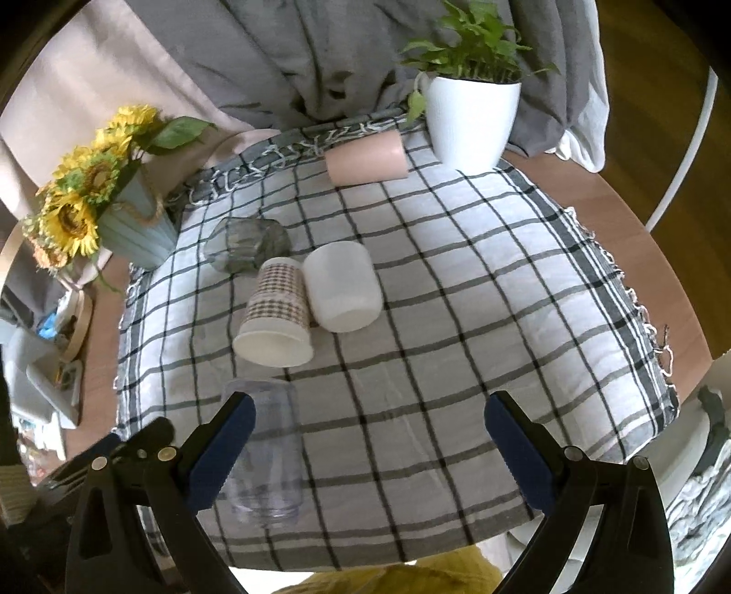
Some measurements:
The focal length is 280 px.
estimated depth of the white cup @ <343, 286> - 0.23 metres
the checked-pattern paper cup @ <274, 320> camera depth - 0.22 metres
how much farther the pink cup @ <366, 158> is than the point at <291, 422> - 0.09 metres
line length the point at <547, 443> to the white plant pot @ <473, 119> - 0.36 metres
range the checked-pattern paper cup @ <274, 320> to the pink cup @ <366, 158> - 0.25 metres
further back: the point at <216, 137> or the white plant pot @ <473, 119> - The point at <216, 137>
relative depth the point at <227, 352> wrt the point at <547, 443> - 0.22 metres
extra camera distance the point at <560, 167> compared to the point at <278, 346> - 0.12 metres
